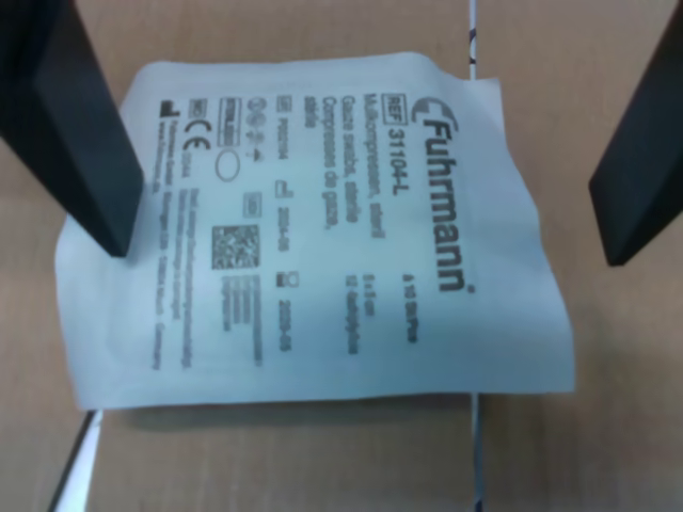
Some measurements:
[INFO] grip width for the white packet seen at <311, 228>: 9 cm.
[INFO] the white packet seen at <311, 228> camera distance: 12 cm.
